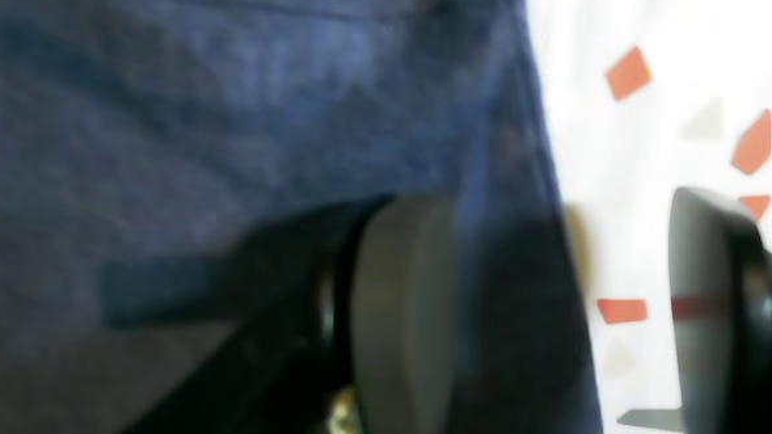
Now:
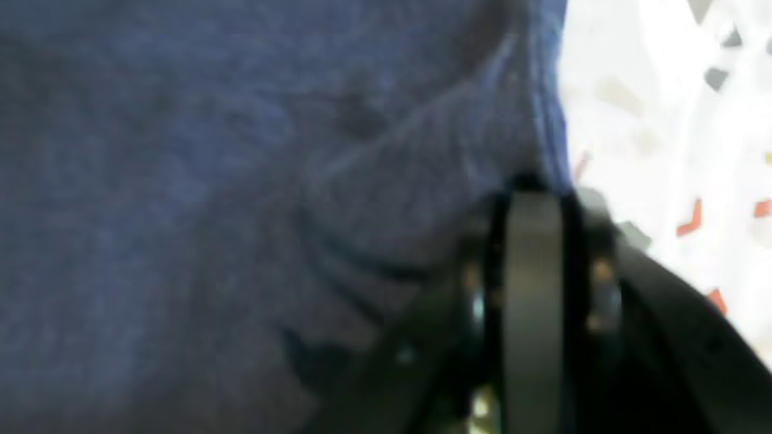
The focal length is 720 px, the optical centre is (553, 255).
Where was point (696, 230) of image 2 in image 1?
out of view
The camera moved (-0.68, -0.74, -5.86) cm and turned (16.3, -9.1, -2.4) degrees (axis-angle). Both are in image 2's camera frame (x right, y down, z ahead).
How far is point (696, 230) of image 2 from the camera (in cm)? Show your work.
In image 1: out of view, so can't triangulate
Estimated depth ≈ 18.1 cm
